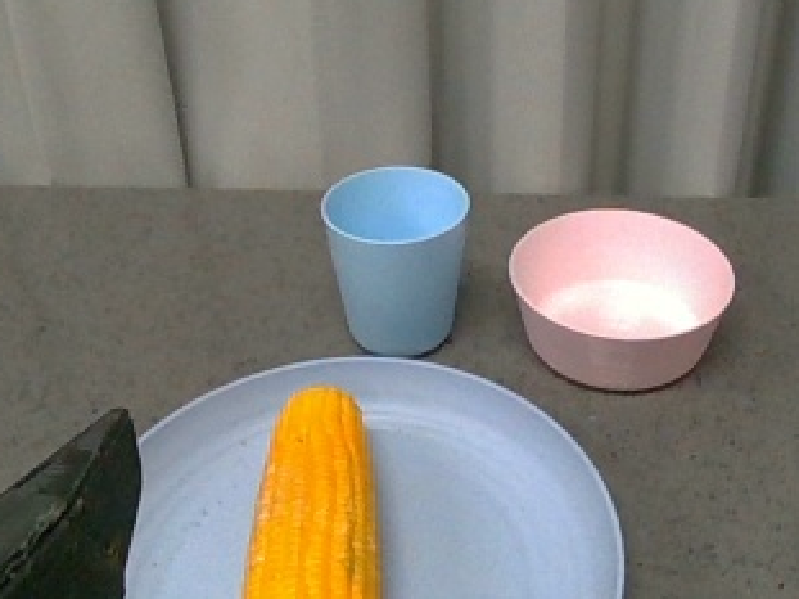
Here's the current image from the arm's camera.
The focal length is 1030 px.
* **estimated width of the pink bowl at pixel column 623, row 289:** 4.4 in
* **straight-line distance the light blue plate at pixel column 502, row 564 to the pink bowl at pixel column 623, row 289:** 8.3 in
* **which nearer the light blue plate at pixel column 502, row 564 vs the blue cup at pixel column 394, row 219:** the light blue plate
